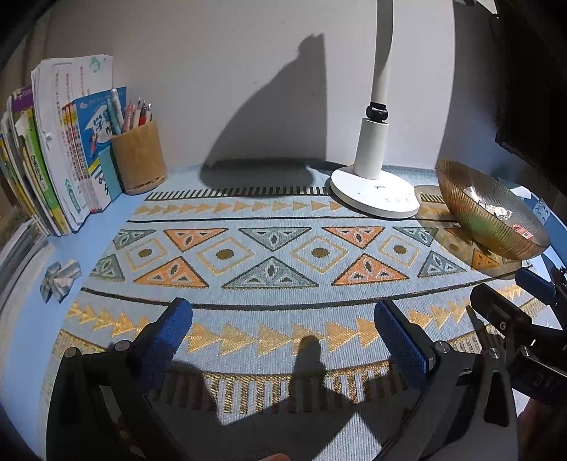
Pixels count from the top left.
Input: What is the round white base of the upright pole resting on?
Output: The patterned mat
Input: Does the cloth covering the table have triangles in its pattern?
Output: Yes, it does
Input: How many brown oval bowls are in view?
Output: There is one brown oval bowl.
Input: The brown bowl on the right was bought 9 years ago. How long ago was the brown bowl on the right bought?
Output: 9 years ago
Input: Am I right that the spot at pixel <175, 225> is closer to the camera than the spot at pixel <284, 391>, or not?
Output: No.
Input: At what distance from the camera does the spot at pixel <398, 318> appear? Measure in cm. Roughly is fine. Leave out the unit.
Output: 8
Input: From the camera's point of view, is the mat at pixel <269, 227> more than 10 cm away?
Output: Yes.
